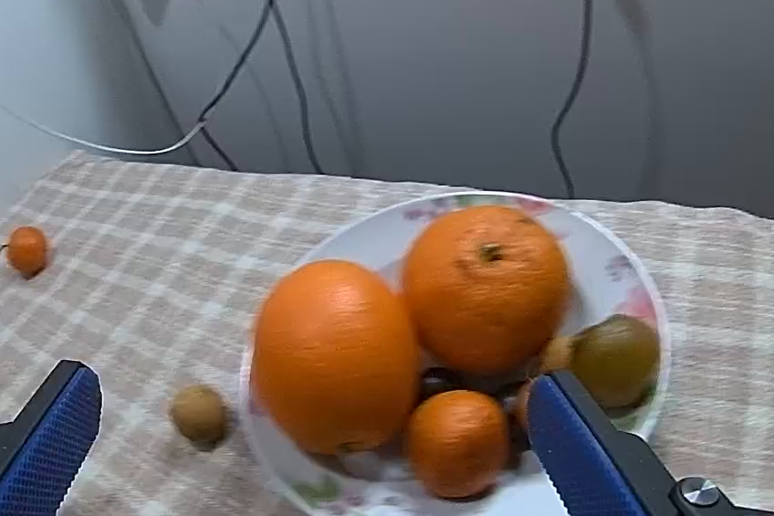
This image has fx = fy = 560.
For the white floral plate at (626,261) to get to the loose kiwi at (199,416), it must be dragged across the image to the left.
In the camera's frame, moving the white floral plate at (626,261) to where the green-brown kiwi at (617,362) is takes 3.2cm to the left, 3.0cm down and 4.9cm back.
To get the loose kiwi at (199,416) to the position of the small mandarin at (28,250), move it in camera terms 16.9cm to the left, 6.5cm up and 15.8cm forward.
